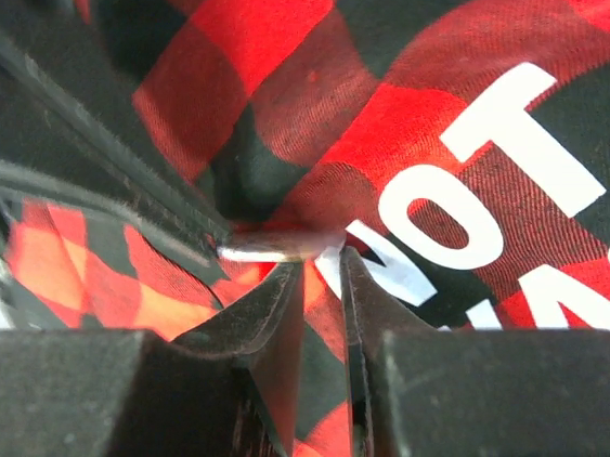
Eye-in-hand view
(1) Guess how far the garment at (463,103) is from the lens.
Solution: About 0.107 metres
(2) Quick one: lateral offset from the jaws to the garment at (463,103)?
Solution: Right by 0.037 metres
